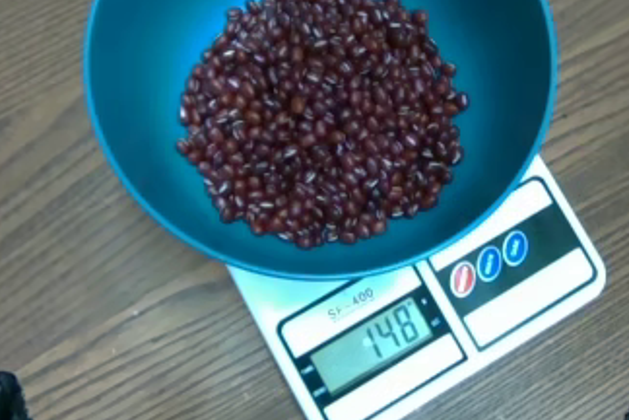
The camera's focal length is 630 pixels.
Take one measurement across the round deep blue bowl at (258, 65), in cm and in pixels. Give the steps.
Real span ≈ 16.6 cm
Edge pixels: (86, 65), (556, 65)
Apparent span = 556 − 86 = 470 px
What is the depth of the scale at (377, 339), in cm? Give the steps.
Real span ≈ 15.2 cm
Edge pixels: (277, 364), (569, 209)
Apparent span = √((569 − 277)² + (364 − 209)²) = 331 px
Distance from the camera = focal length × real span ÷ apparent span = 630 × 15.2 ÷ 331 = 28.9 cm
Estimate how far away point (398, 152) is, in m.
0.27
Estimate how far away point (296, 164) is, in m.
0.26
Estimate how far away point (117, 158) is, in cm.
21.2
